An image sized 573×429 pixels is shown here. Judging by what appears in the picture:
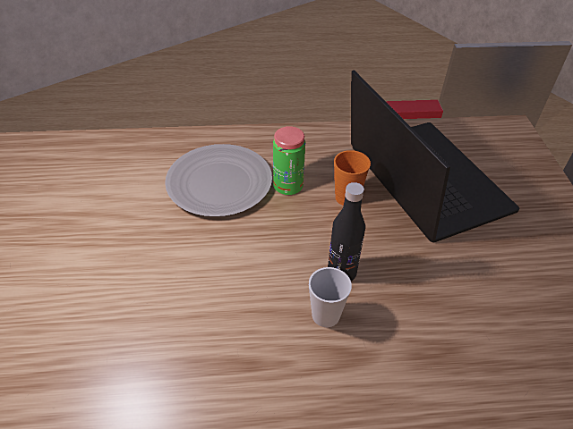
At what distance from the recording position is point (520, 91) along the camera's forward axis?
2.65 metres

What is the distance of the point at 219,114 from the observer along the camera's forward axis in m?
2.96

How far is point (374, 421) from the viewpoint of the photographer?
0.83 metres

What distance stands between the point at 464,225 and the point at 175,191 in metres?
0.65

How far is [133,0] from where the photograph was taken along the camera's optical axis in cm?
314.3

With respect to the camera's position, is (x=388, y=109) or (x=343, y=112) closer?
(x=388, y=109)

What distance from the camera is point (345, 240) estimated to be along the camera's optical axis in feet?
3.04

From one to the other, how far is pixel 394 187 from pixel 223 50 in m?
2.62

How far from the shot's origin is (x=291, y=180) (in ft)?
3.76

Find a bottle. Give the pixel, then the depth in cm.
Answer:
(348, 233), 91.3 cm

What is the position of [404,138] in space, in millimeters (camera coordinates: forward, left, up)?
(1028, -236, 152)

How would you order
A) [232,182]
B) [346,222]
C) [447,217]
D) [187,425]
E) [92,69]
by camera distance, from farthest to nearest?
[92,69]
[232,182]
[447,217]
[346,222]
[187,425]

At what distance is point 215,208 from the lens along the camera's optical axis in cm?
113.8

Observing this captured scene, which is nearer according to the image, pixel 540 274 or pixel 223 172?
pixel 540 274

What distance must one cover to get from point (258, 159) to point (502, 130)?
0.66 m

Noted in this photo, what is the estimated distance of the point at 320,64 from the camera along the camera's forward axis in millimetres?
3358

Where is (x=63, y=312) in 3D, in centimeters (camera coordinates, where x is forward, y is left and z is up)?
(96.1, 41.8, -18.4)

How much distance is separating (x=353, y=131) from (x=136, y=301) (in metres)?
0.65
